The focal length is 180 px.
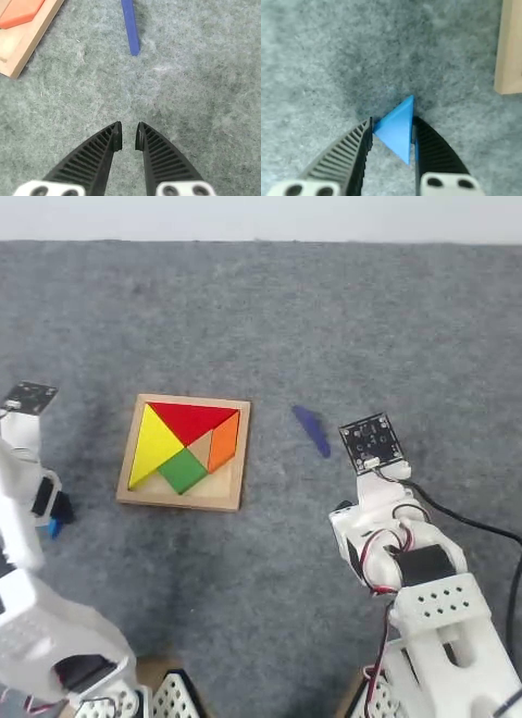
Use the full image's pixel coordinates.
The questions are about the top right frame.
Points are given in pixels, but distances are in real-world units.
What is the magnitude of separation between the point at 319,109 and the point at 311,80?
0.019m

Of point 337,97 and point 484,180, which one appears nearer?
point 337,97

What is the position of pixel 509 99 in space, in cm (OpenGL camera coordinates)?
(6.9, 0.0, -10.8)

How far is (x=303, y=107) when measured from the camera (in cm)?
11.4

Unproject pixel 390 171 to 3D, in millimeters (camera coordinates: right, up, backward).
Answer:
(0, -52, -132)

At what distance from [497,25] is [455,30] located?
0.82 inches

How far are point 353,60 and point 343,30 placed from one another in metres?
0.016

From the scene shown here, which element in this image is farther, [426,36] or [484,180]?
[484,180]

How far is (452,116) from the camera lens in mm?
113

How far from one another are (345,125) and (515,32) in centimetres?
10.5

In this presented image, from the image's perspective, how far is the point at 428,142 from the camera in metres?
0.100

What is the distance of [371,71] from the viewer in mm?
103

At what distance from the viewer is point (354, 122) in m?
0.117

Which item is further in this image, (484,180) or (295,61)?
(484,180)

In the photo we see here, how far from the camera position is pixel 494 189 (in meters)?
0.134

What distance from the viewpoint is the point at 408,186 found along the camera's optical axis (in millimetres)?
138

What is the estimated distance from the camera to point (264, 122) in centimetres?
12.0
